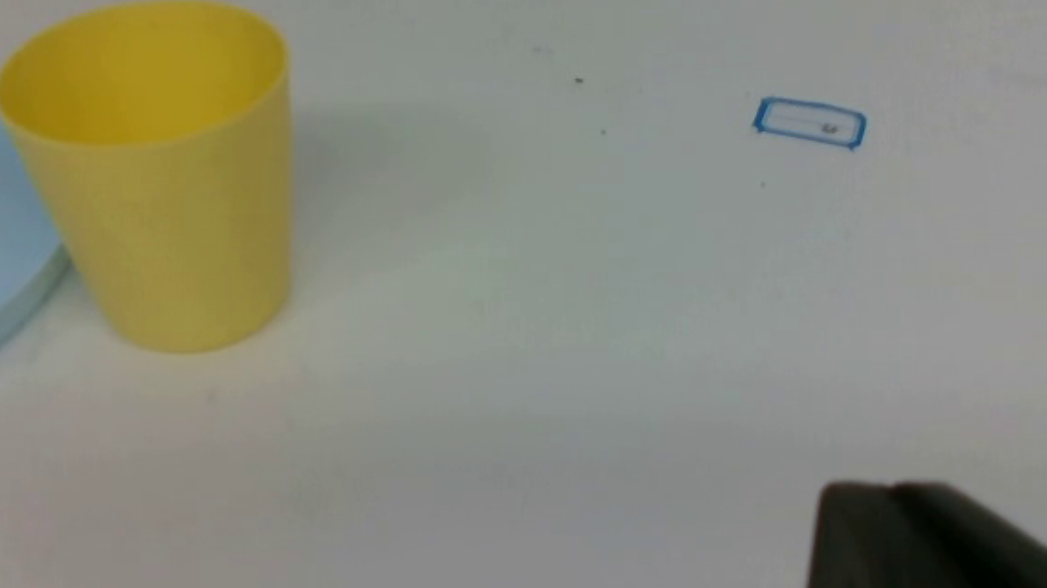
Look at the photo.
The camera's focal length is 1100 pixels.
I'd like to know the width of the cup.
=> 6.6 centimetres
Estimate the physical length of the cup from the picture.
=> 10.2 centimetres
Could you estimate how far the cup is from the camera?
=> 33.8 centimetres
